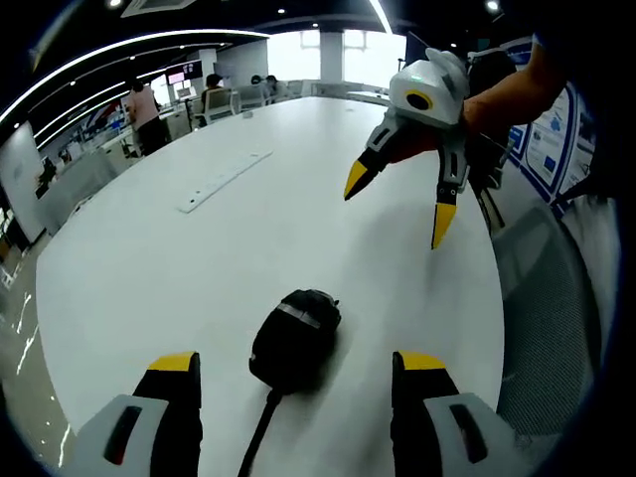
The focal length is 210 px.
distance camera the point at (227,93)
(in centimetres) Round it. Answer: Roughly 215 centimetres
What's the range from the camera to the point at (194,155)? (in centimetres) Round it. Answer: Roughly 56 centimetres
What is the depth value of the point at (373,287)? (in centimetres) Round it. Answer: Roughly 25 centimetres
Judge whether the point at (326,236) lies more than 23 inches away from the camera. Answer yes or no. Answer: No
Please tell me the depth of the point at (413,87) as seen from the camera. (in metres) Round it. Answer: Roughly 0.13 metres
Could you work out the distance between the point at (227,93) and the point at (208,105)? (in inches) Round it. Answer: Roughly 13 inches
